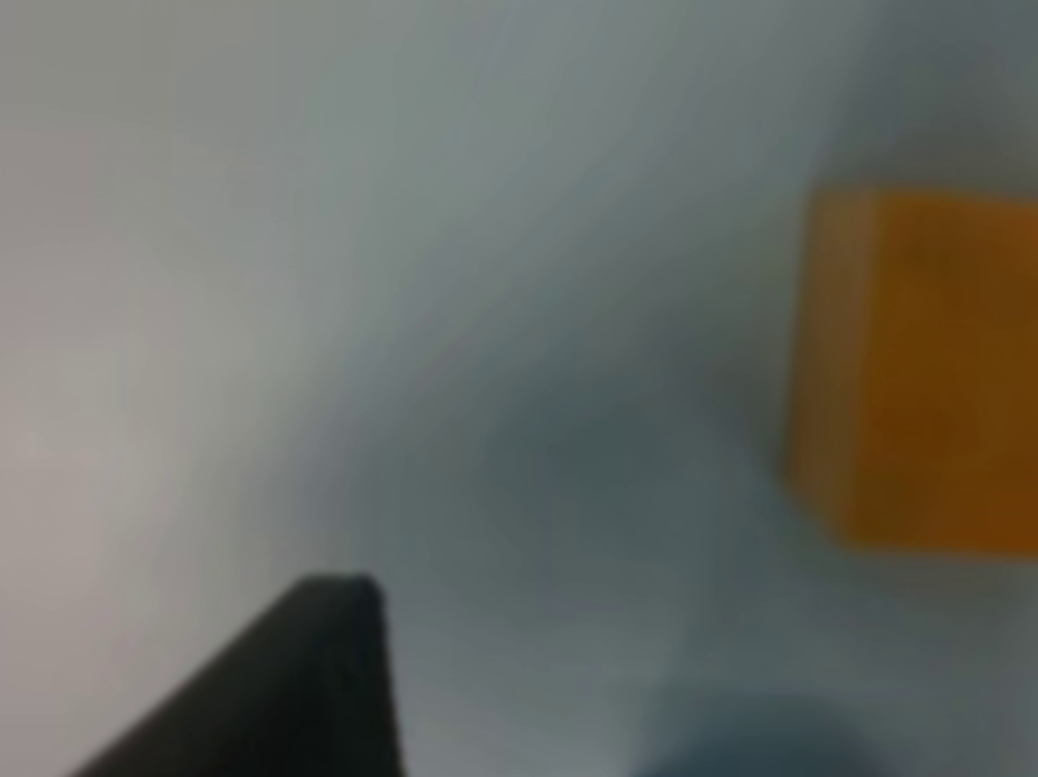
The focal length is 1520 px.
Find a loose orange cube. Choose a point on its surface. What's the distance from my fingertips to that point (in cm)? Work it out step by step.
Where the fingertips would meet: pixel (793, 649), depth ≈ 12.0 cm
Loose orange cube: pixel (1006, 375), depth ≈ 15.8 cm
Ahead = object depth - fingertip depth = 15.8 - 12.0 = 3.8 cm
Right of the fingertips ≈ 2.4 cm
Down from the fingertips ≈ -1.8 cm
Total distance = √(ahead² + right² + down²) = √(3.8² + 2.4² + (-1.8)²) = 4.8 cm
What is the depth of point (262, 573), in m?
0.186
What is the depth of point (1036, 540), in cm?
15.8
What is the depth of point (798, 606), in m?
0.197
